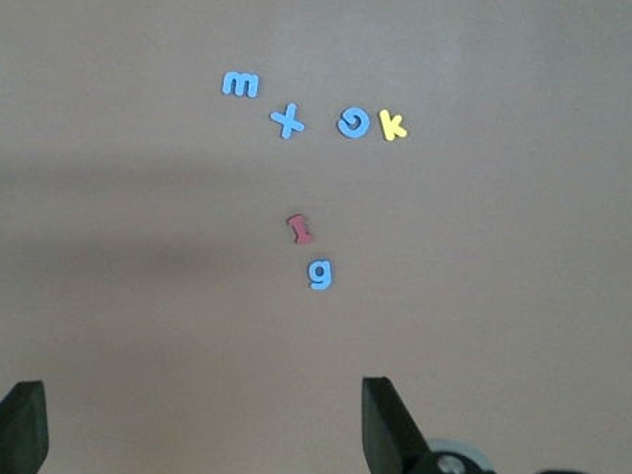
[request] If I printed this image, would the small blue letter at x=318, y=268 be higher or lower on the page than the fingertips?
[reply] Higher.
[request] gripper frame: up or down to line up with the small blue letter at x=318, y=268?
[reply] Down.
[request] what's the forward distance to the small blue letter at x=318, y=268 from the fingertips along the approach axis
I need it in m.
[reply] Around 0.429 metres.
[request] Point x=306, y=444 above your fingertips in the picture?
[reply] No.
